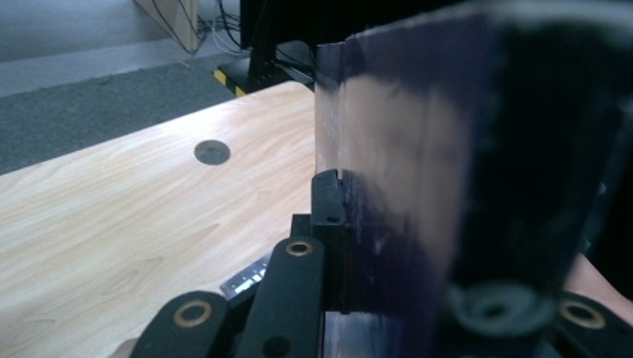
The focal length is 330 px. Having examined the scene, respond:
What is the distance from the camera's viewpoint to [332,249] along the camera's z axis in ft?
0.294

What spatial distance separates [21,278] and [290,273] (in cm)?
36.5

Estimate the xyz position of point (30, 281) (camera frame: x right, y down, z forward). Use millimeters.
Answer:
(-270, 96, 303)

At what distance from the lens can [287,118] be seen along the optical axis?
55.6 cm

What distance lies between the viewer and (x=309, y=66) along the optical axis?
1.676m

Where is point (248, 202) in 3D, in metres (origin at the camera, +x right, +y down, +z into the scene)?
(-0.090, 0.030, 0.425)

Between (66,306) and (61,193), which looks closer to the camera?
(66,306)

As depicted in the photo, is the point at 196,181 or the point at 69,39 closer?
the point at 196,181

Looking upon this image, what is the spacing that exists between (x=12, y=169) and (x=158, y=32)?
1004 millimetres

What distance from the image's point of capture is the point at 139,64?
4.816ft

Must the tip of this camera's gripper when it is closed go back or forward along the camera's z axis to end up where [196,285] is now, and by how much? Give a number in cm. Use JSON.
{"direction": "forward", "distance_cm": 22.6}

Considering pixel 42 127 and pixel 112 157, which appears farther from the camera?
pixel 42 127

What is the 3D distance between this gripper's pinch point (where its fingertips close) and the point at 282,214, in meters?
0.322

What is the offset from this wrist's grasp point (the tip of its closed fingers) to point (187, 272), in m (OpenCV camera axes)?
(-0.149, 0.093, 0.233)

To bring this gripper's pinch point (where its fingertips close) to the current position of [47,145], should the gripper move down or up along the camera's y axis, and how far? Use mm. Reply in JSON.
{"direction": "up", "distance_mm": 120}

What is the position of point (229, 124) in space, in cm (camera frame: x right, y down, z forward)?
(-13.8, -8.5, 50.7)

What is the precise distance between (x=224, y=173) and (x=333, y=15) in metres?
1.263

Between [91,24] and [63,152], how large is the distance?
0.851 meters

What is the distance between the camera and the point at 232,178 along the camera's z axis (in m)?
0.443

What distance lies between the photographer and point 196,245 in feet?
1.210

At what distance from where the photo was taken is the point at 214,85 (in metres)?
1.521

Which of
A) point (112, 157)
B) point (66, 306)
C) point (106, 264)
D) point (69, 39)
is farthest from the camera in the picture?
point (69, 39)

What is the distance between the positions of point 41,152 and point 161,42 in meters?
0.838

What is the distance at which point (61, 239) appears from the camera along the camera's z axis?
1.093 ft

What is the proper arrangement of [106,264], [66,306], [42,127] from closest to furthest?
[66,306], [106,264], [42,127]

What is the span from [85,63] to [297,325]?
1.731 metres

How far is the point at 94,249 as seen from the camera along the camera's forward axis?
0.335 meters
